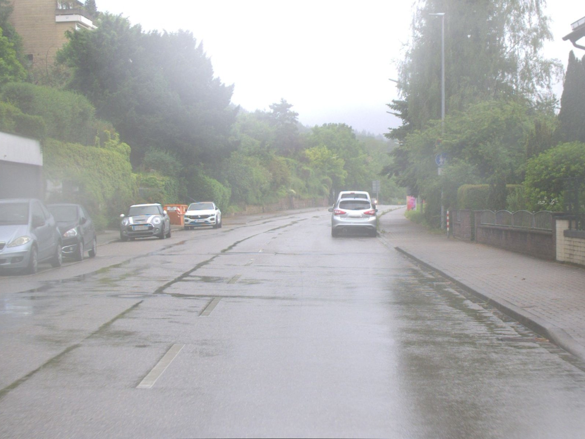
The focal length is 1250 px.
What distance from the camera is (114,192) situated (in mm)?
66475

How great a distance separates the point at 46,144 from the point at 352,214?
39.2ft

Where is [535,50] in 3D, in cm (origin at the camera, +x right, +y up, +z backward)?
(1180, 813, -6087)

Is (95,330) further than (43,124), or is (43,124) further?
(43,124)

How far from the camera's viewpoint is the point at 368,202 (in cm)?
4856

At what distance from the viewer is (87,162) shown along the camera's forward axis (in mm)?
60395

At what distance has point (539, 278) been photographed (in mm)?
22250

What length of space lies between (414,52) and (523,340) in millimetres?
49194

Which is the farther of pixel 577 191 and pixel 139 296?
pixel 577 191

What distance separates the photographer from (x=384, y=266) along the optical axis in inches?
1914

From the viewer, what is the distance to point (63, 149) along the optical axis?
181 ft

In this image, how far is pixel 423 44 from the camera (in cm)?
6335

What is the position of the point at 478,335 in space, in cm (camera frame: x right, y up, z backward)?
(212, -131, -1430)

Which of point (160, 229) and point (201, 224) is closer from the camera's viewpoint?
point (160, 229)

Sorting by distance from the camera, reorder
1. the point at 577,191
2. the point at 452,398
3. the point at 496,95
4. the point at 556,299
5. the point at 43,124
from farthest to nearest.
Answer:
1. the point at 496,95
2. the point at 43,124
3. the point at 577,191
4. the point at 556,299
5. the point at 452,398

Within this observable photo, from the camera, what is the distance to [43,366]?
11.4 m

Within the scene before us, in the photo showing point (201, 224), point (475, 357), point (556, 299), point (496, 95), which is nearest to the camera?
point (475, 357)

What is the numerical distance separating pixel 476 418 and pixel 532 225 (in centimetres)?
2275

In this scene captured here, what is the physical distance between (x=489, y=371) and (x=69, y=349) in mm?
4253

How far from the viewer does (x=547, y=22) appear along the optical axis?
6012 centimetres

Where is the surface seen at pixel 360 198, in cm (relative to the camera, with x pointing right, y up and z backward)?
(263, 80, -4876)

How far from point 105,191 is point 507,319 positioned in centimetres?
4961

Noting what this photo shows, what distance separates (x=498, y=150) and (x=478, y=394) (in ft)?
124
